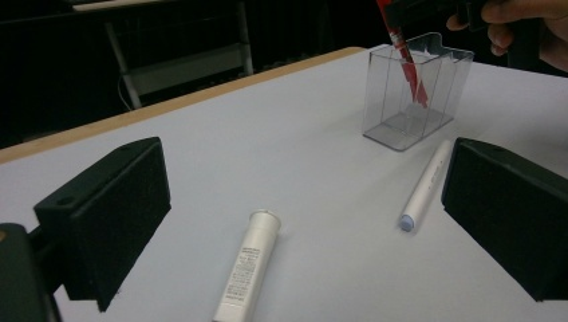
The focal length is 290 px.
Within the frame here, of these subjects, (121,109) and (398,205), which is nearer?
(398,205)

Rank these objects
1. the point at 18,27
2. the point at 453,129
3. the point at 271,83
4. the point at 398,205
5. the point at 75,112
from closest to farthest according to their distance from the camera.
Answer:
the point at 398,205 < the point at 453,129 < the point at 271,83 < the point at 18,27 < the point at 75,112

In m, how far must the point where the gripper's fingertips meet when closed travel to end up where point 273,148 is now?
0.25

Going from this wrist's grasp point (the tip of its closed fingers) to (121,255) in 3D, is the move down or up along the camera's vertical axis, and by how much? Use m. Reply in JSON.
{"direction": "down", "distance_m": 0.020}

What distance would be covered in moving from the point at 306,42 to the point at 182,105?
2.54 m

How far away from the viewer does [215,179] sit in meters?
0.32

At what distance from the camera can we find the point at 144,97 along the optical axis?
1.85 m

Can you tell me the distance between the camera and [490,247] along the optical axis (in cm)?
7.6

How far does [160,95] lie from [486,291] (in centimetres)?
211.5

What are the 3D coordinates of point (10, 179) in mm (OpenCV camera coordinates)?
(-324, 21, 341)

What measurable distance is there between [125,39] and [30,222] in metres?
1.86

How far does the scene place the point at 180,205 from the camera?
0.29m

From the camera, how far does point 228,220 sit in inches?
10.50

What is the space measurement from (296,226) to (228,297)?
0.09 meters

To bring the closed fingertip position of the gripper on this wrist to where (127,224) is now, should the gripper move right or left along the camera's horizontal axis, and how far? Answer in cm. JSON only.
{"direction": "left", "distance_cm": 4.8}

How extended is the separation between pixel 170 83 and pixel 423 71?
5.738 ft

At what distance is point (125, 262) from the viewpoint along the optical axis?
0.07m

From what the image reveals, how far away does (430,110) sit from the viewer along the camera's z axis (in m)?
0.33

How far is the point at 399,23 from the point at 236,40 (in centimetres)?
217.6

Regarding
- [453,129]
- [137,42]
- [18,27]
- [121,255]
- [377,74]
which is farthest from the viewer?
[137,42]

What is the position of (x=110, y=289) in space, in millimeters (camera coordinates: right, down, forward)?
(-39, 28, 64)

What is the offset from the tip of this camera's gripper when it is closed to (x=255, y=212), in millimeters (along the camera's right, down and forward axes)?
(-34, 40, 129)

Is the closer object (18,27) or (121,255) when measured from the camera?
(121,255)

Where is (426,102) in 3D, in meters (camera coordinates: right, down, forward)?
(0.156, -0.064, 0.317)

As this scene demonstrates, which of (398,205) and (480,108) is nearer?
(398,205)

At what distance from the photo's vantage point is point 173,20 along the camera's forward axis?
6.188 ft

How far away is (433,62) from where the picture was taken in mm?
287
